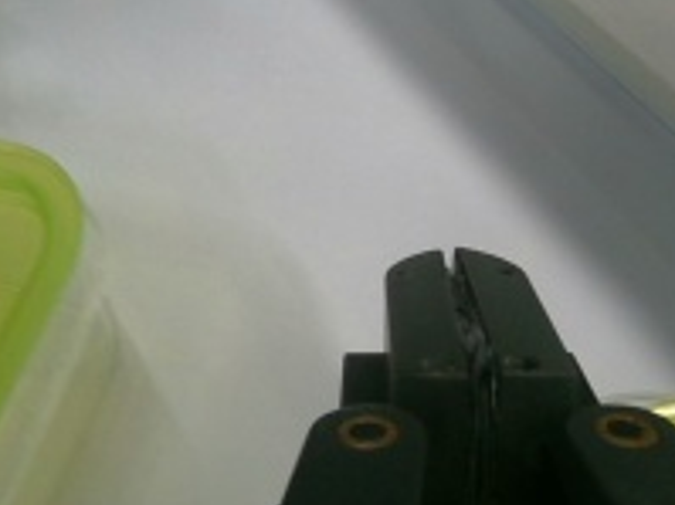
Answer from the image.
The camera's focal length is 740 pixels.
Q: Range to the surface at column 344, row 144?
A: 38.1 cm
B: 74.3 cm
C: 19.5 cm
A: C
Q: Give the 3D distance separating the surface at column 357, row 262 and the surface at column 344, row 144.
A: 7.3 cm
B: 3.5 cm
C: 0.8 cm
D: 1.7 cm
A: B
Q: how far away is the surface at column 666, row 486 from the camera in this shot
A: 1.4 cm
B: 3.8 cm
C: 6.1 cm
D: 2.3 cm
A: C
